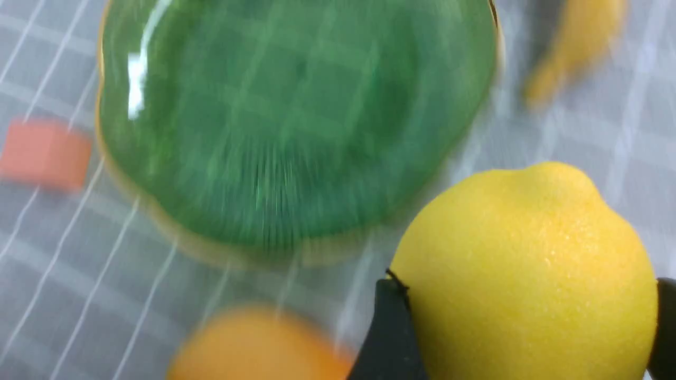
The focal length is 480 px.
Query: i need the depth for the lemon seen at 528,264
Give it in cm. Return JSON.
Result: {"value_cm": 9.3}
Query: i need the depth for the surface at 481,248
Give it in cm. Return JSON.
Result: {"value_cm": 9.8}
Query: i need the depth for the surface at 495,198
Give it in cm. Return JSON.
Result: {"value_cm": 10.4}
